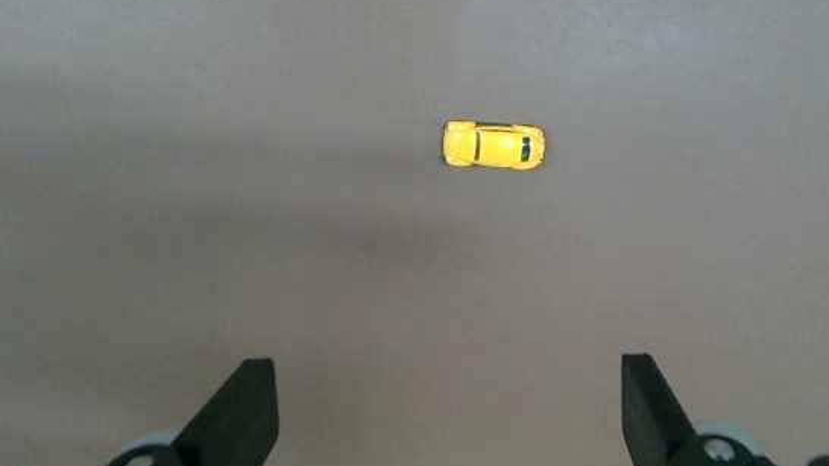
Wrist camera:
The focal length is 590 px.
Prompt: Tell the distance of the fingers tips to the yellow beetle car at 471,144.
Response: Approx. 43.7 centimetres

